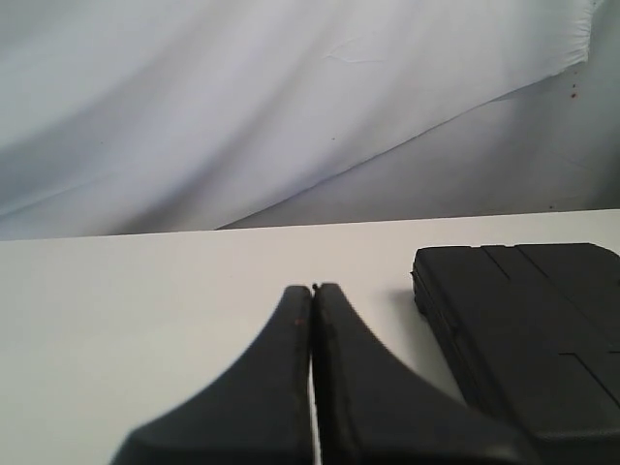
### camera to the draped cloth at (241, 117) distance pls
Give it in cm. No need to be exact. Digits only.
85

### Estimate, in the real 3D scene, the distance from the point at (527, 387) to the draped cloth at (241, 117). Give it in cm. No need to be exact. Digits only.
66

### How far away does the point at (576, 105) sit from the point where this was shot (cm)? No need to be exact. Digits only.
91

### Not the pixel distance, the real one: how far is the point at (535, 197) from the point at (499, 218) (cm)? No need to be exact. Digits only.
34

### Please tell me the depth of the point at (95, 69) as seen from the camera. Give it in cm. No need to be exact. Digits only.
79

